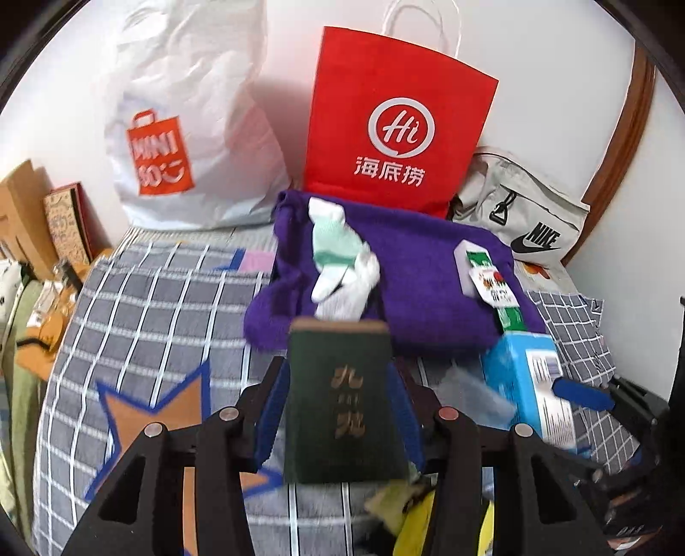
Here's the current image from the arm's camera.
Q: Is the plaid bedspread seen at (150, 308) nearer the camera than the dark green booklet seen at (343, 398), or is it the reverse?
[A] the plaid bedspread
[B] the dark green booklet
A: [B]
Q: Tell me the distance between the camera and the folded purple towel seen at (411, 282).
[A] 46 cm
[B] 67 cm
[C] 32 cm
A: [C]
Q: Is the camera closer to the point at (516, 245) than to the point at (239, 277)?
[A] No
[B] Yes
A: [A]
Q: Given the point at (385, 264) and the point at (258, 128), return the one farther from the camera.
[A] the point at (385, 264)
[B] the point at (258, 128)
A: [A]
Q: distance from camera to the point at (161, 205)?
[A] 13 cm
[B] 26 cm
A: [B]
Q: What's the straight distance from the plaid bedspread seen at (150, 308) over to the folded purple towel seen at (411, 282)?
[A] 31 cm
[B] 14 cm
A: [A]
Q: distance from camera to the point at (275, 406)?
[A] 15 cm
[B] 9 cm
A: [B]
